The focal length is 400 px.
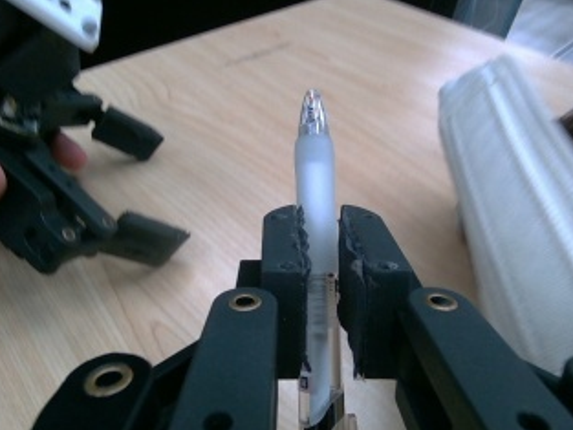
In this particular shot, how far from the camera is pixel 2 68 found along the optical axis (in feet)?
0.49

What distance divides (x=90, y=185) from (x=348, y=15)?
1.220 ft

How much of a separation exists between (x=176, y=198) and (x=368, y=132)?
6.08 inches

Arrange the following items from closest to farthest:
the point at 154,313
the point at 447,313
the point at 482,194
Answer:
the point at 447,313 < the point at 482,194 < the point at 154,313

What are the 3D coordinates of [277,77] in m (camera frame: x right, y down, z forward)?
(-0.008, -0.126, 0.365)

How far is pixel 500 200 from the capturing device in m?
0.12

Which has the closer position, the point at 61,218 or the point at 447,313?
the point at 447,313

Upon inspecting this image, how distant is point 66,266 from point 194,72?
224 mm

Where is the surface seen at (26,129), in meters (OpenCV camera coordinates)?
(-0.111, -0.037, 0.169)

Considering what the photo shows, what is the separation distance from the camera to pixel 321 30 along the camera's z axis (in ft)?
1.45

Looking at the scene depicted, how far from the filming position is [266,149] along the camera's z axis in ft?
0.95

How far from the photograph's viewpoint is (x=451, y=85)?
0.19 metres

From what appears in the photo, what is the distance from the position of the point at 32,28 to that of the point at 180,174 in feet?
0.42

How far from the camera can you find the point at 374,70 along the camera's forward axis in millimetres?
382

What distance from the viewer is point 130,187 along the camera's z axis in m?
0.26

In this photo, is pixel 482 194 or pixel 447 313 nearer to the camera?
pixel 447 313

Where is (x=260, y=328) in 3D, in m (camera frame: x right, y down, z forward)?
(-0.004, 0.018, 0.063)

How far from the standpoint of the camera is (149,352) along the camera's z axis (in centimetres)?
18.2

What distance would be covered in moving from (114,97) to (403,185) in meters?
0.24

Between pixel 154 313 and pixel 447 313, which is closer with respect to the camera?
pixel 447 313

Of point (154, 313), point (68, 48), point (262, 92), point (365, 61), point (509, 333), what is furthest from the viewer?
point (365, 61)

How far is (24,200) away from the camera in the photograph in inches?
6.02
